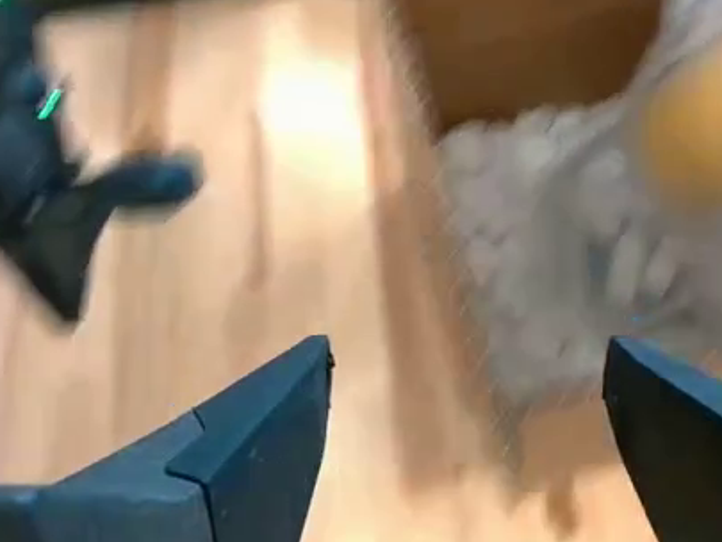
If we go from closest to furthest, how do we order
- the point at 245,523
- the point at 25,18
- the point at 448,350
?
the point at 245,523
the point at 25,18
the point at 448,350

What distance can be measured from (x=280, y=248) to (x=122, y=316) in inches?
5.55

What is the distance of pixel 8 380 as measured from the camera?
19.77 inches

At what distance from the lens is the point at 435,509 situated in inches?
15.82

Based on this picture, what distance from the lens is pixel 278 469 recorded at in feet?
0.259

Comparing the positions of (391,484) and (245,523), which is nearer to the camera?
(245,523)

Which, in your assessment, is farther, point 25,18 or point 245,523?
point 25,18

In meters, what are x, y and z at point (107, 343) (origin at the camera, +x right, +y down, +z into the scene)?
(-0.202, 0.058, 0.494)

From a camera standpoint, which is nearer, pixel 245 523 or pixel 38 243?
pixel 245 523

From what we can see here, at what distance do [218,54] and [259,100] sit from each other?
6.2 centimetres

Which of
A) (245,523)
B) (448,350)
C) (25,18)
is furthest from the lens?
(448,350)

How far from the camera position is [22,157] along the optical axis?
0.991 feet

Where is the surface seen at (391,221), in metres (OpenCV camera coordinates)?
(0.026, -0.040, 0.469)

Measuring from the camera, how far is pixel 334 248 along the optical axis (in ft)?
1.554

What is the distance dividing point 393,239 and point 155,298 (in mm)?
200

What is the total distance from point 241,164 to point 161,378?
0.608ft

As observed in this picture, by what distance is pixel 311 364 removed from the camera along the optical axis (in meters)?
0.092

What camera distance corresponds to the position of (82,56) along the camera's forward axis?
555 mm

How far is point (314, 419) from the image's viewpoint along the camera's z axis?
9.5 cm

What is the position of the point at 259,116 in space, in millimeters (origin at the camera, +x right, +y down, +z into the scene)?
(-85, -132, 510)

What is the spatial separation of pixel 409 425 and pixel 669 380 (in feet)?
1.167

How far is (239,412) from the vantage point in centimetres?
7.5

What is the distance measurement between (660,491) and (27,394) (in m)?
0.521
